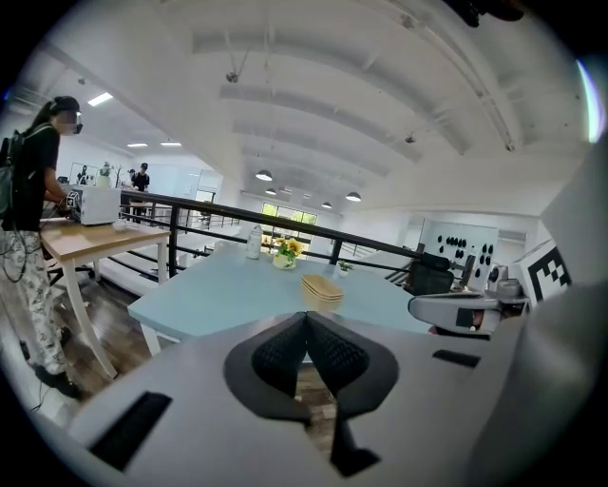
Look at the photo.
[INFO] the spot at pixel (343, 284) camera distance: 72 centimeters.
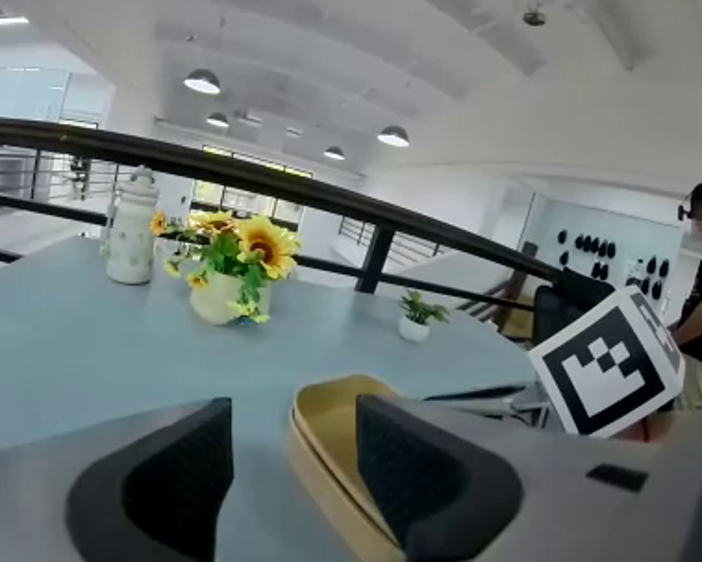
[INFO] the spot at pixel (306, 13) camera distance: 278 centimeters.
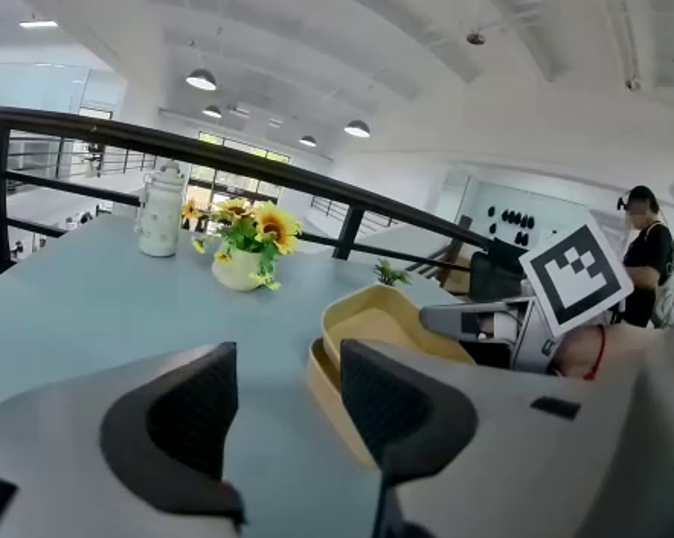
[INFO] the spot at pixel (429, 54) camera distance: 267 centimeters.
